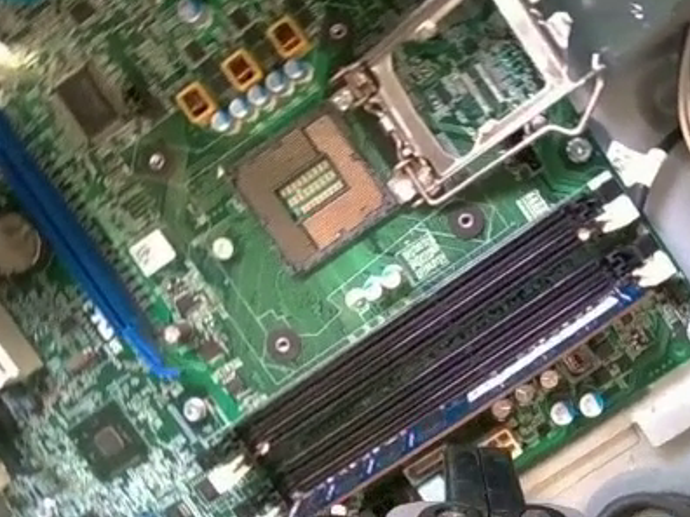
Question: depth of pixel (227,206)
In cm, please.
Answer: 24.0 cm

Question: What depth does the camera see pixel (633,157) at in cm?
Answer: 22.2 cm

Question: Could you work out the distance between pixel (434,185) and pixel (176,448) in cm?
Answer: 12.8 cm

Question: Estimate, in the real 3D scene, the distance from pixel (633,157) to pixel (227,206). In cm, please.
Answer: 13.8 cm

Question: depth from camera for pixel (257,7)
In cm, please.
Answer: 23.4 cm

